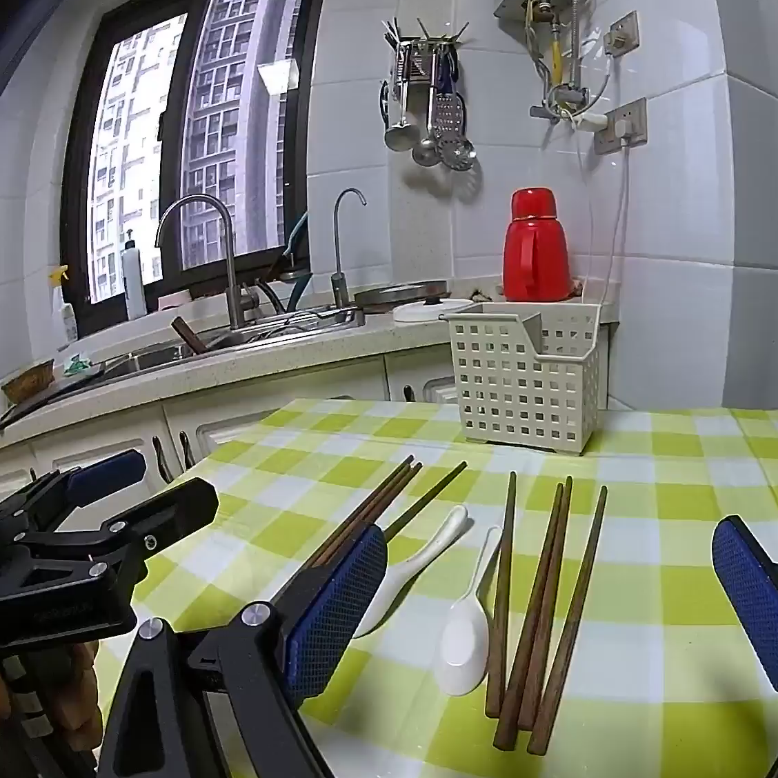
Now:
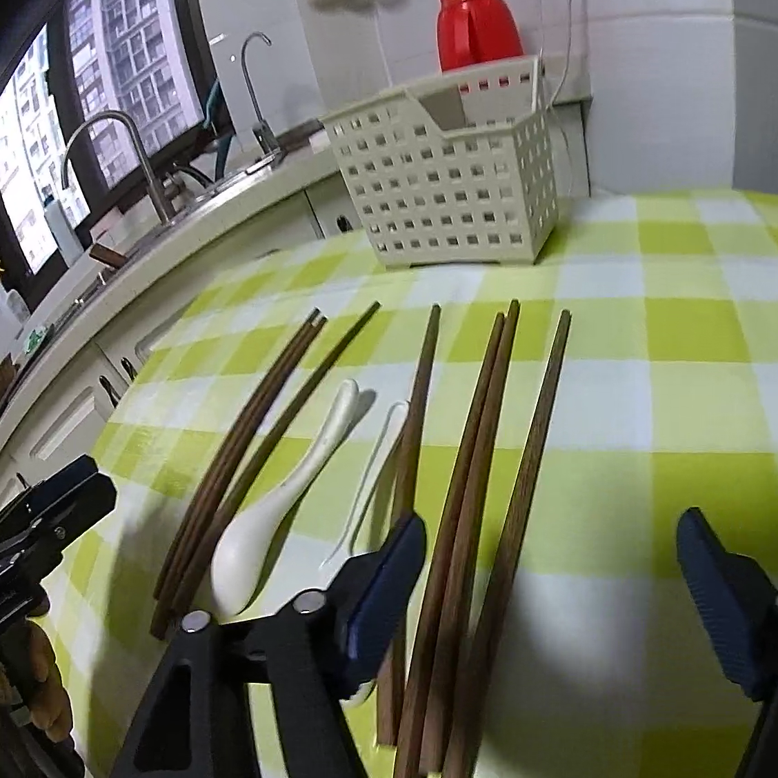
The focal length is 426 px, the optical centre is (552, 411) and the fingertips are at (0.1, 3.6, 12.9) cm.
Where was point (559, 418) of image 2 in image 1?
[602, 546]
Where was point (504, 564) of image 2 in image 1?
[573, 616]
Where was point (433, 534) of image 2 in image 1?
[525, 597]
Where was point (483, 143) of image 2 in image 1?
[561, 367]
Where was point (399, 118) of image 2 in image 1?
[507, 335]
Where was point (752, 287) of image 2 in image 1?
[729, 477]
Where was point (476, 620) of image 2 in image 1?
[556, 646]
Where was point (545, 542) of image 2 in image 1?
[598, 607]
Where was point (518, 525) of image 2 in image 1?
[581, 596]
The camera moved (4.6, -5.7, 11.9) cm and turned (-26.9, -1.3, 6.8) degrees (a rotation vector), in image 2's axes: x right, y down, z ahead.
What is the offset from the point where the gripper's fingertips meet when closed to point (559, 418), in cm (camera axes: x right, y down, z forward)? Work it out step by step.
In image 1: (602, 546)
Lens distortion: too large to triangulate
Estimated depth ≈ 20.0 cm
Right of the camera = (x − centre x) × depth ÷ focal length = (559 − 552) × 20.0 ÷ 426 = 0.3 cm
Down from the camera = (y − centre y) × depth ÷ focal length = (418 − 411) × 20.0 ÷ 426 = 0.3 cm
From the fingertips = (right, down, depth) − fingertips = (0.3, 0.3, 20.0) − (0.1, 3.6, 12.9) = (0.2, -3.3, 7.1) cm
Would the fingertips close on that exact spot? no
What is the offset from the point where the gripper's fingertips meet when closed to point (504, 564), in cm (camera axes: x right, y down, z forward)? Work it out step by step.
In image 1: (573, 616)
Lens distortion: too large to triangulate
Estimated depth ≈ 15.6 cm
Right of the camera ≈ -1.8 cm
Down from the camera ≈ 5.9 cm
From the fingertips = (right, down, depth) − fingertips = (-1.8, 5.9, 15.6) − (0.1, 3.6, 12.9) = (-1.9, 2.3, 2.7) cm
Would the fingertips close on that exact spot? no
